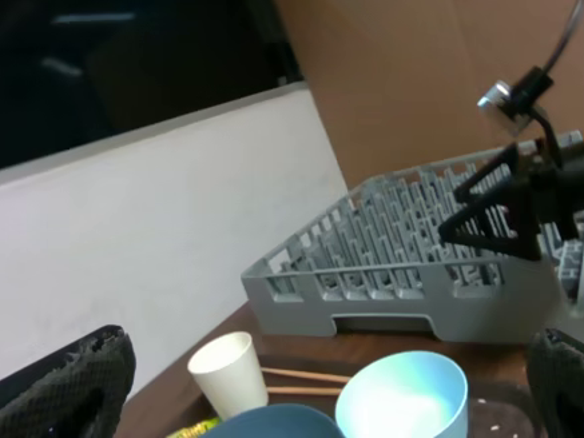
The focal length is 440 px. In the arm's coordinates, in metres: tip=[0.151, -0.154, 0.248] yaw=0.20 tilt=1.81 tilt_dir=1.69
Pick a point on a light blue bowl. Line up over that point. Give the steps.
Light blue bowl: pixel (404, 397)
Where the gripper would land: below the picture
Offset right in the picture ≈ -0.008 m
Offset up in the picture ≈ 0.298 m
Picture right, in the arm's axes = (cos(yaw), sin(yaw)) = (cos(0.20), sin(0.20)) = (0.980, 0.199)
Picture up, in the arm's axes = (-sin(yaw), cos(yaw)) = (-0.199, 0.980)
Move = offset right · picture right + offset up · picture up = -0.008 · (0.980, 0.199) + 0.298 · (-0.199, 0.980) = (-0.067, 0.290) m
Target = tip + move = (0.151, -0.154) + (-0.067, 0.290) = (0.084, 0.136) m
Length of the move = √((-0.067)² + 0.290²) = 0.298 m
Lined up to begin with (within 0.02 m)? 0.298 ≥ 0.02, so no
